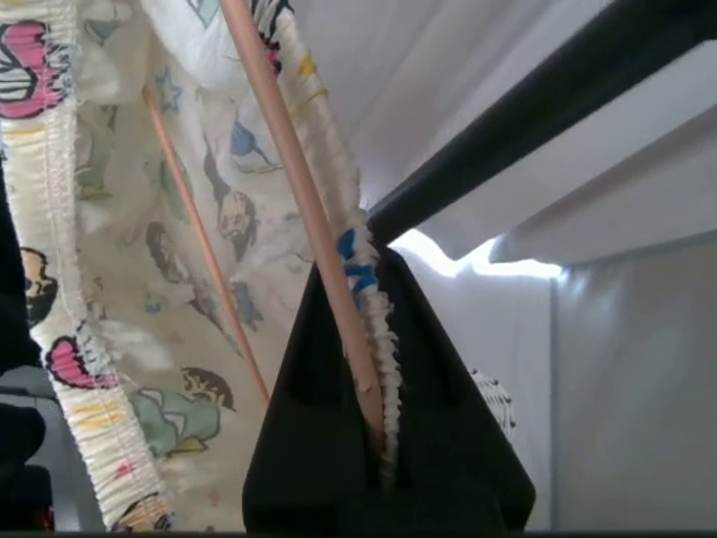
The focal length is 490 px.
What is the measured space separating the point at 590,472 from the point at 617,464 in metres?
0.075

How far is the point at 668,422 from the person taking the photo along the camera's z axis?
101.0 centimetres

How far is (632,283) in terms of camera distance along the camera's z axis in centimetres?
113.7

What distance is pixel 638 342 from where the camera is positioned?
3.606 ft

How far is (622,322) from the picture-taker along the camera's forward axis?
114.3 cm

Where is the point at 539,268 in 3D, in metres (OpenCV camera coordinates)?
(0.468, -0.002, 1.297)

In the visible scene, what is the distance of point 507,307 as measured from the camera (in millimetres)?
1265

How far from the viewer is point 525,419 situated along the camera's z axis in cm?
124.3

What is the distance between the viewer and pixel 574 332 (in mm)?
1249

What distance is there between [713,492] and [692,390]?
180mm

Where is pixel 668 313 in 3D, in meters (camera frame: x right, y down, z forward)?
(0.643, 0.092, 1.055)

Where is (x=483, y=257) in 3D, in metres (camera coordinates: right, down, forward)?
(0.309, -0.028, 1.241)

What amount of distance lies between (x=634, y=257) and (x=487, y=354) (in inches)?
15.75

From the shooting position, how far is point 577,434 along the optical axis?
1185mm

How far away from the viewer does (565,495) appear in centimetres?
118.4
